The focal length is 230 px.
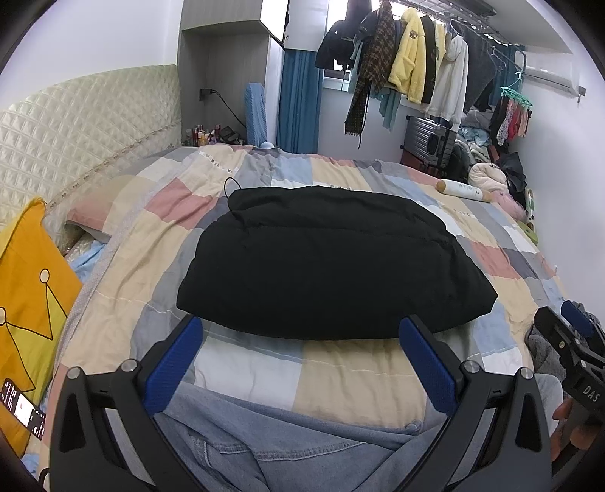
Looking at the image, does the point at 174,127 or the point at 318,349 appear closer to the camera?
the point at 318,349

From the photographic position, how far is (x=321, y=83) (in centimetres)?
179.1

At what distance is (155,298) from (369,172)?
0.917 metres

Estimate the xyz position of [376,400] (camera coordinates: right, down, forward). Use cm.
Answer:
(11.8, 23.2, 28.6)

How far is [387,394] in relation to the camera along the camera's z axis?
11.57 inches

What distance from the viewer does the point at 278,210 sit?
38.3cm

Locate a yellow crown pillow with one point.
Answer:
(27,303)

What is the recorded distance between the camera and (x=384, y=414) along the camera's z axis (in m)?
0.269

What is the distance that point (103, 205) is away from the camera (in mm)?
488

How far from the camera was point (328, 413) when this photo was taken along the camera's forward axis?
10.63 inches

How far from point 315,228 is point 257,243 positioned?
0.092m

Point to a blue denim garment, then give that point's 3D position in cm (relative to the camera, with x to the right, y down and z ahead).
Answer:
[265,435], at (-4.1, 22.5, 21.1)

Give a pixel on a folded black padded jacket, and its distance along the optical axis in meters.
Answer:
(333, 261), 0.321 meters

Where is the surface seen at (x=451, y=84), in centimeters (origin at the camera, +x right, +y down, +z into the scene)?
(104.8, -114.0, 103.3)

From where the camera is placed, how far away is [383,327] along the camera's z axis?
319 millimetres

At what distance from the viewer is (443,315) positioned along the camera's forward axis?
0.324 metres

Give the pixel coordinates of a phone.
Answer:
(23,409)

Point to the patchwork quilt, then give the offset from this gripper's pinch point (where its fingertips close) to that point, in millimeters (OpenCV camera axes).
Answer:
[378,379], offset (127, 173, 184)

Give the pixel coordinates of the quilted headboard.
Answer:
[76, 129]

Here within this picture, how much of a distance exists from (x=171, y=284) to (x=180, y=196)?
33.8 cm

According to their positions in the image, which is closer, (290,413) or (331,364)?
(290,413)

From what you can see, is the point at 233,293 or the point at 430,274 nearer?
the point at 233,293

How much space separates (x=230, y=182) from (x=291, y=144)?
165.1 centimetres
